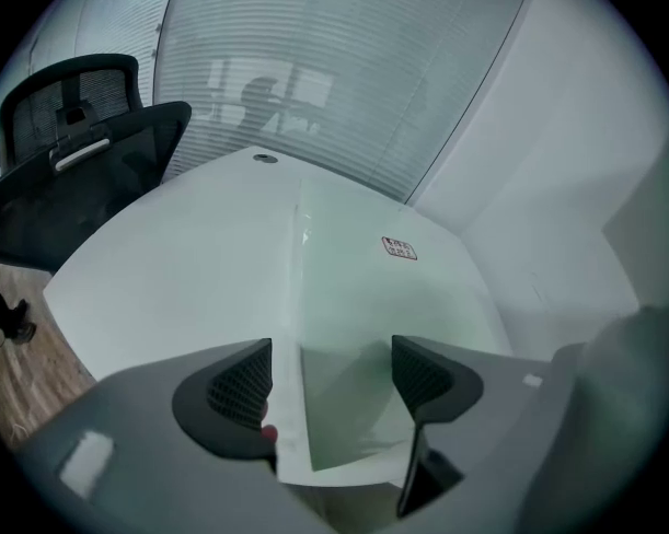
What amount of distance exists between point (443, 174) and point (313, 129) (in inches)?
17.32

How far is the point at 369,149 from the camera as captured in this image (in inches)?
17.16

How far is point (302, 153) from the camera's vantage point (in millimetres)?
460

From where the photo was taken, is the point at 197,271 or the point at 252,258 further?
the point at 252,258

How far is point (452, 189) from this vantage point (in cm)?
46.8

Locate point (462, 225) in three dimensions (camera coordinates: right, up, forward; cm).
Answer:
(51.2, 16.1, 54.9)

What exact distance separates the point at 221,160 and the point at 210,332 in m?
0.41

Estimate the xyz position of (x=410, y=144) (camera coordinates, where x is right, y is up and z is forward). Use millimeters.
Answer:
(232, 375, 407)

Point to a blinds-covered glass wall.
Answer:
[318,102]

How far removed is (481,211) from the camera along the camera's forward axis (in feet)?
1.62

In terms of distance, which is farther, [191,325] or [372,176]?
[372,176]

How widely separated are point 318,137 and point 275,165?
0.577 ft

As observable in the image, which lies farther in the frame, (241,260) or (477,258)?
(477,258)

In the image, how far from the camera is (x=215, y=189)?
9.72 inches

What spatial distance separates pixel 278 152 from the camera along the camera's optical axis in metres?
0.46

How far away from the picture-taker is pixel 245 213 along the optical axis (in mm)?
240

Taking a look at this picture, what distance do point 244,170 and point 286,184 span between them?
10.9 centimetres

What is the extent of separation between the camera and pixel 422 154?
422 mm
